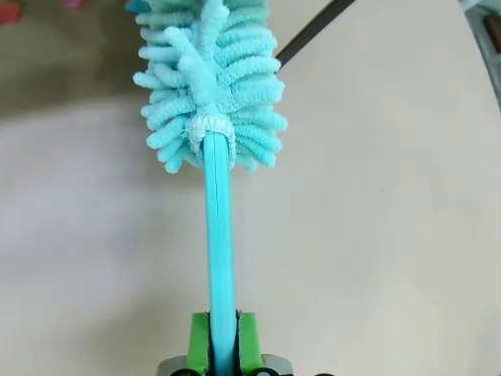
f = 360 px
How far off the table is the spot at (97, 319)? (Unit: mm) 0 millimeters
